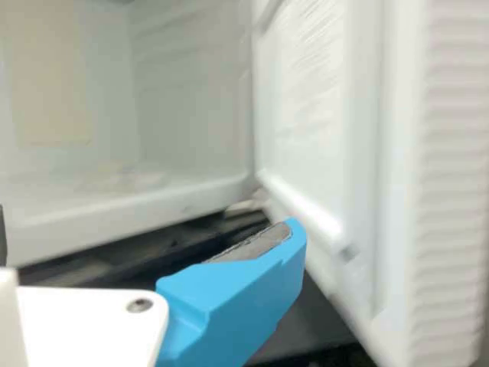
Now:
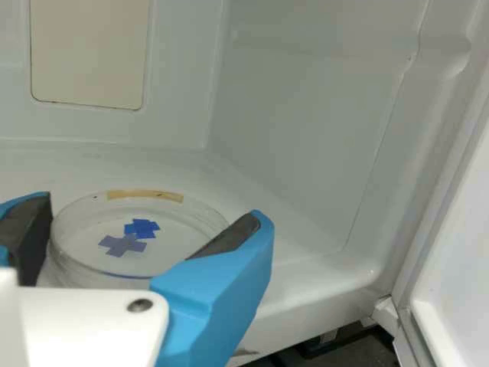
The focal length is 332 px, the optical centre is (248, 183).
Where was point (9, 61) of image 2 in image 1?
[9, 121]
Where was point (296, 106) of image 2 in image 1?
[193, 110]
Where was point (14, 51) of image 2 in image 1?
[11, 114]
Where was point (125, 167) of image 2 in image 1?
[98, 171]
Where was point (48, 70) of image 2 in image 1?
[34, 123]
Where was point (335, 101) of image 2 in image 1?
[211, 101]
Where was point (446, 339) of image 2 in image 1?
[271, 174]
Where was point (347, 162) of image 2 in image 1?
[224, 128]
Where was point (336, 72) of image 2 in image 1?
[207, 87]
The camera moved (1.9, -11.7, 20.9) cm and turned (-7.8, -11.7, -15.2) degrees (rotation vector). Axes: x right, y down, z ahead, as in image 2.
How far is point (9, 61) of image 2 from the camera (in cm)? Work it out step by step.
Match in image 1: (9, 121)
Lens distortion: small
Without the rotation = (9, 121) rotated by (7.8, 11.7, 15.2) degrees = (119, 34)
Disparity in x = 119 - 9 = 110 px
Pixels from centre = 119 - 248 = -129 px
Depth = (focal length * move right - pixels from centre * move ahead) / disparity = (332 * 1.9 - (-129) * 20.9) / 110 = (630.8 - (-2696.1)) / 110 = 3326.9 / 110 = 30.2 cm
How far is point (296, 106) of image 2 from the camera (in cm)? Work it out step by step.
Match in image 1: (193, 110)
Lens distortion: small
Without the rotation = (193, 110) rotated by (7.8, 11.7, 15.2) degrees = (288, 59)
Disparity in y = 59 - 106 = -47 px
Pixels from centre = 59 - 183 = -124 px
Depth = (focal length * move down - pixels from centre * move ahead) / disparity = (332 * (-11.7) - (-124) * 20.9) / (-47) = (-3884.4 - (-2591.6)) / (-47) = -1292.8 / (-47) = 27.5 cm
